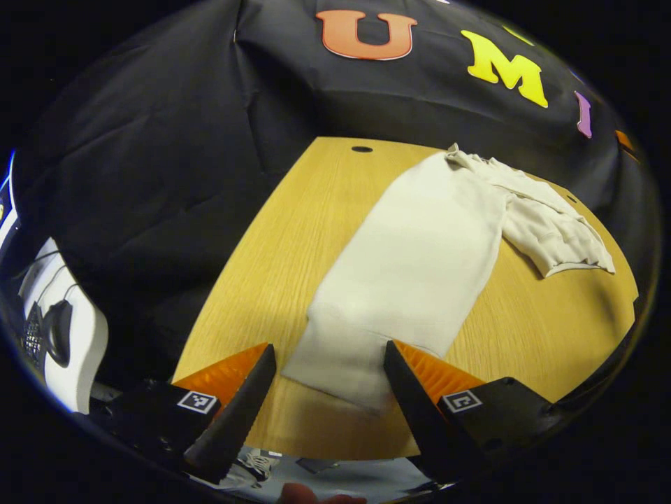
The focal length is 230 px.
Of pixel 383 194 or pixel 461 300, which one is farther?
pixel 383 194

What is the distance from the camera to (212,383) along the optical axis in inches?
3.07

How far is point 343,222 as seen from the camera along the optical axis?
0.250 m

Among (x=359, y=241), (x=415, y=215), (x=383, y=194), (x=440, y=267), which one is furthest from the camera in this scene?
(x=383, y=194)

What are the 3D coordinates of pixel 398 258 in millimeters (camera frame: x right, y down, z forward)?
(58, 7, 200)

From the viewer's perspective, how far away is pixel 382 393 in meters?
0.113

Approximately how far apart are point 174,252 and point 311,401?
2.118ft

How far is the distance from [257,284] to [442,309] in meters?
0.155

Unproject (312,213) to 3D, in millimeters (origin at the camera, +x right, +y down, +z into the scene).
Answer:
(-28, -53, 264)

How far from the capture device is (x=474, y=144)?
1.769ft

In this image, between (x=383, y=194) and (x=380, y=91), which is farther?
(x=380, y=91)

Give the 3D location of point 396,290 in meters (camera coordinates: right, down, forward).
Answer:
(0.050, 0.035, 0.174)

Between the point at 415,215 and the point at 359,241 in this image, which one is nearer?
the point at 359,241

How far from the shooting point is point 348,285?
6.97 inches

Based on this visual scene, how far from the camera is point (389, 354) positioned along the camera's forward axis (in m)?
0.126

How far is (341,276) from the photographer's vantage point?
184 millimetres

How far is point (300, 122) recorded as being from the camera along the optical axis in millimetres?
588

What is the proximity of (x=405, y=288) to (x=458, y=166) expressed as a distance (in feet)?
1.103

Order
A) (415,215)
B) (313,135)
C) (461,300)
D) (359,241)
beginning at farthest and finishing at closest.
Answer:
(313,135) → (415,215) → (359,241) → (461,300)

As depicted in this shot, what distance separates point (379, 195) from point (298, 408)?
297 mm

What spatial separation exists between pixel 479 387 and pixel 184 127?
0.716 metres

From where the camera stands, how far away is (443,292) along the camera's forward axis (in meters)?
0.171

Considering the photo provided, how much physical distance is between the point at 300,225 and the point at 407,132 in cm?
56.5
